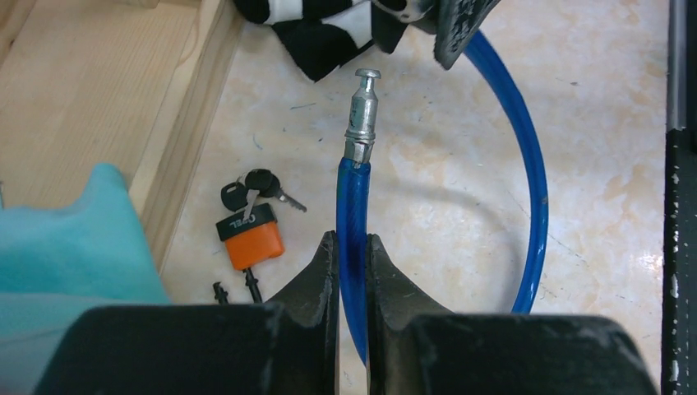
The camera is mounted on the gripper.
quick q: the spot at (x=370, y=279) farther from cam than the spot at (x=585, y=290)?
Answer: No.
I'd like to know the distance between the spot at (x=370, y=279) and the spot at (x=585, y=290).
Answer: 26.3 centimetres.
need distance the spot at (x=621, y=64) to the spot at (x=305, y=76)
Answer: 31.1 centimetres.
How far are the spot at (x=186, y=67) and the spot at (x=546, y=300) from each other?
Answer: 34.7 centimetres.
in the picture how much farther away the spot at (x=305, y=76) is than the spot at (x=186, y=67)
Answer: 5.6 centimetres.
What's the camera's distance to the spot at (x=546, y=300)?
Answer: 28.3 centimetres.
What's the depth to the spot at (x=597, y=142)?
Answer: 32.2 centimetres.
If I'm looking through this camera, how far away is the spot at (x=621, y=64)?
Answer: 34.5 centimetres.
